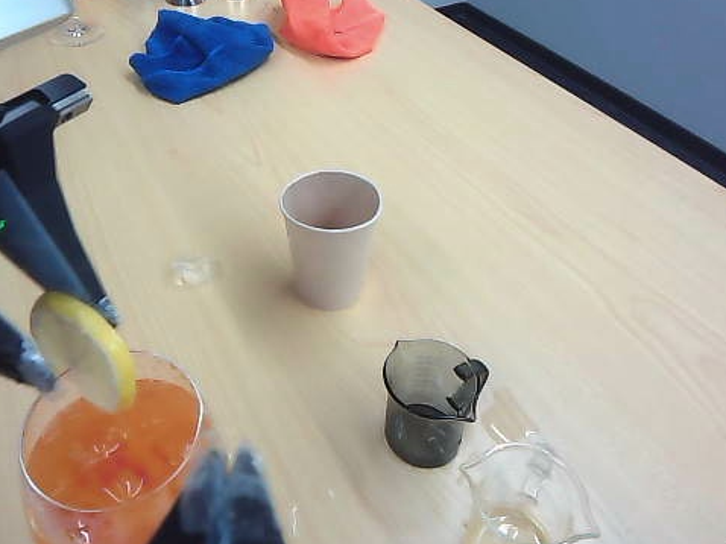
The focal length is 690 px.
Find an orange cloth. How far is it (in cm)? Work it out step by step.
Position in the image: (331, 17)
Edges: (283, 13), (381, 33)
Span in the image = sqrt((381 - 283)^2 + (33 - 13)^2) = 100 px
Real span: about 13.4 cm
Distance from the camera = focal length * real span / span in the image = 690 * 13.4 / 100 = 92.5 cm
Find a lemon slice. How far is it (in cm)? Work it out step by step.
Position in the image: (87, 353)
Edges: (38, 298), (130, 403)
Span in the image = sqrt((130 - 38)^2 + (403 - 298)^2) = 140 px
Real span: about 5.2 cm
Distance from the camera = focal length * real span / span in the image = 690 * 5.2 / 140 = 25.6 cm
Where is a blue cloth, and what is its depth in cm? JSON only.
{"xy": [199, 52], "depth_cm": 84.5}
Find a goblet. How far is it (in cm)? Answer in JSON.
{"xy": [107, 455], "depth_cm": 25.9}
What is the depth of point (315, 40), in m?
0.872
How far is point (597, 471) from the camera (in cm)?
44.1
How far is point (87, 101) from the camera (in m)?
0.295
